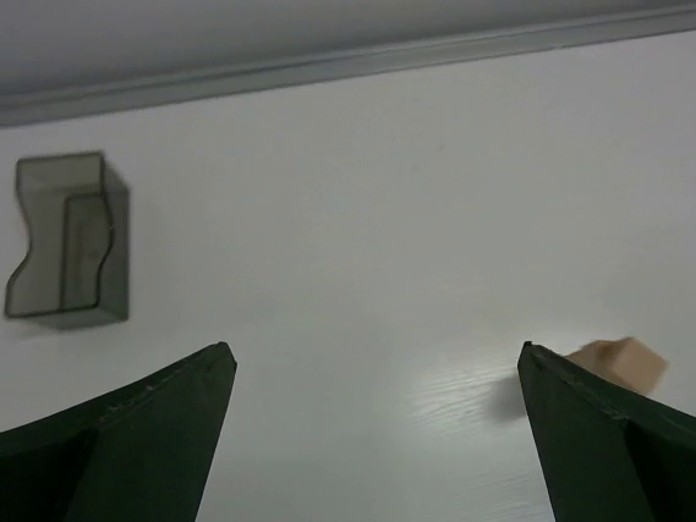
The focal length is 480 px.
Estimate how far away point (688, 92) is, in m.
0.593
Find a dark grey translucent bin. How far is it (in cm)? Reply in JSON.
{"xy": [69, 284], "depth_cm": 48.1}
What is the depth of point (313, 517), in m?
0.434
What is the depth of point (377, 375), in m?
0.474
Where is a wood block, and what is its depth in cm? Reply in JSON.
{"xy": [624, 361], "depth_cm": 31.2}
